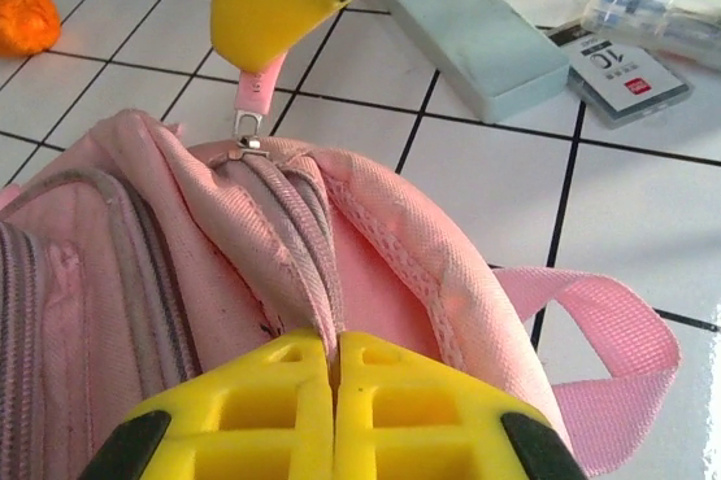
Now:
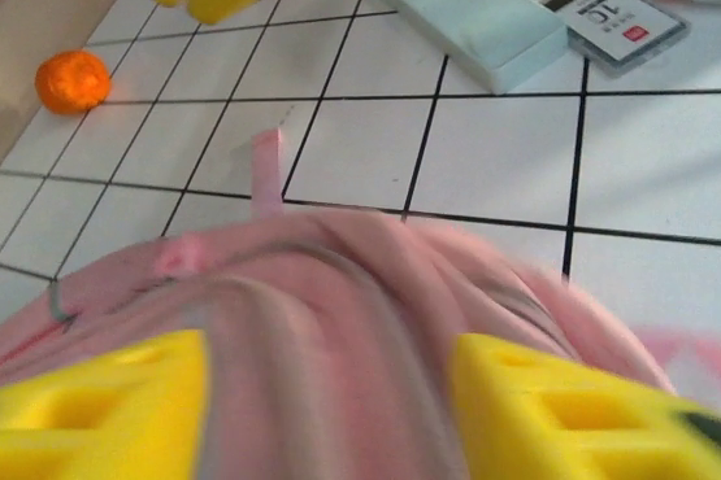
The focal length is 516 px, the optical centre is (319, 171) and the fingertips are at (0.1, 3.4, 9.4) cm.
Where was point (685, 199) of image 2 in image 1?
[672, 271]
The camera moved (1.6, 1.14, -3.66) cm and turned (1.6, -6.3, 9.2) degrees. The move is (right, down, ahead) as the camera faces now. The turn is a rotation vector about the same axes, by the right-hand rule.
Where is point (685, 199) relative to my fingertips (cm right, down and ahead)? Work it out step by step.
In image 1: (672, 271)
Lens distortion: small
Corrected for the turn = (672, 271) rotated by (-1.6, 6.3, -9.2) degrees = (779, 227)
Shift in x = 779 − 685 = 94 px
Pixels from centre = 779 − 319 = 460 px
Depth = (focal length × move right − pixels from centre × move ahead) / shift = (516 × 1.6 − 460 × (-3.66)) / 94 = (825.6 − (-1683.6)) / 94 = 2509.2 / 94 = 26.7 cm
Right of the camera ≈ 19.2 cm
Down from the camera ≈ 1.5 cm
From the fingertips = (right, down, depth) − fingertips = (19.2, 1.5, 26.7) − (0.1, 3.4, 9.4) = (19.1, -1.9, 17.3) cm
Between the fingers? no
